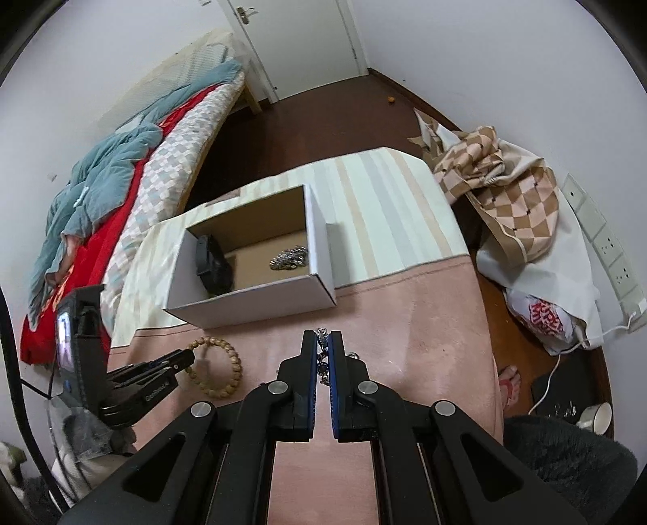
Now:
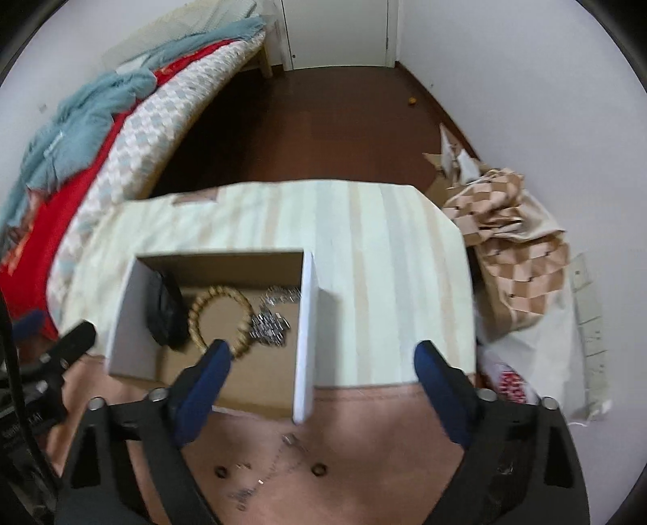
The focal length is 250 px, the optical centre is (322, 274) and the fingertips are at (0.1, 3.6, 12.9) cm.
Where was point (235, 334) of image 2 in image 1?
[267, 269]
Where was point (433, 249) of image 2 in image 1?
[404, 175]
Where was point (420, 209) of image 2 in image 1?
[389, 155]
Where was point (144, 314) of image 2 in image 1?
[195, 271]
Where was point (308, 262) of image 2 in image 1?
[308, 192]
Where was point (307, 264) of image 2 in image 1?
[308, 193]
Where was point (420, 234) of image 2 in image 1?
[392, 168]
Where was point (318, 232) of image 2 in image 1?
[318, 191]
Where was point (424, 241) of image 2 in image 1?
[396, 172]
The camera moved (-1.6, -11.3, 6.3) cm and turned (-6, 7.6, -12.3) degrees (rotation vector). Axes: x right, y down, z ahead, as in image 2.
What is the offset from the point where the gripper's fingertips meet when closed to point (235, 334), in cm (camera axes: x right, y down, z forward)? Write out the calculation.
Same point in image 1: (267, 269)
Lens distortion: small
Without the rotation = (267, 269) rotated by (6, -7.6, 12.3) degrees = (236, 226)
Disparity in y = 226 - 334 = -108 px
Pixels from centre = 226 - 274 = -48 px
Depth = (focal length * move down - pixels from centre * move ahead) / disparity = (250 * (-11.3) - (-48) * 6.3) / (-108) = (-2825 - (-302.4)) / (-108) = -2522.6 / (-108) = 23.4 cm
Right of the camera ~ -8.7 cm
Down from the camera ~ 6.0 cm
Offset = (right, down, depth) - fingertips = (-8.7, 6.0, 23.4) - (0.1, 3.6, 12.9) = (-8.8, 2.4, 10.5) cm
If I closed now, would that point be between the fingertips? no
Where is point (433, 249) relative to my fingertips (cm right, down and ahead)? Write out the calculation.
Same point in image 1: (404, 175)
Lens distortion: too large to triangulate
Estimated depth ~ 24.1 cm
Right of the camera ~ 11.6 cm
Down from the camera ~ -2.6 cm
Offset = (right, down, depth) - fingertips = (11.6, -2.6, 24.1) - (0.1, 3.6, 12.9) = (11.5, -6.2, 11.2) cm
If I closed now, would that point be between the fingertips? no
